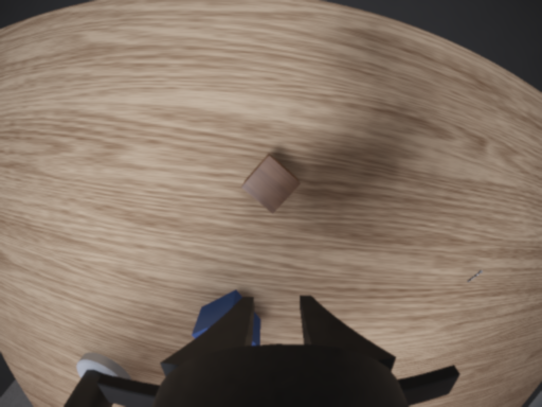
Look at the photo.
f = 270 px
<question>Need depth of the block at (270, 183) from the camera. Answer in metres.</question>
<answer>0.205 m, roughly.</answer>
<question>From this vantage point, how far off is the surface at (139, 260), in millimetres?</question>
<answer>Close to 254 mm.</answer>
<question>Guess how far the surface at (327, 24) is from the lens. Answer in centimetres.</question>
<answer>Estimated at 20.2 cm.</answer>
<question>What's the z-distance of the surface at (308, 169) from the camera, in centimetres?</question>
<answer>I'd say 23.4 cm.</answer>
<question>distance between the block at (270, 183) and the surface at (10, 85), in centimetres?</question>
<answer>I'd say 34.0 cm.</answer>
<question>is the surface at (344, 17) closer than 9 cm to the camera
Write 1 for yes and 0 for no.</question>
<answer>0</answer>
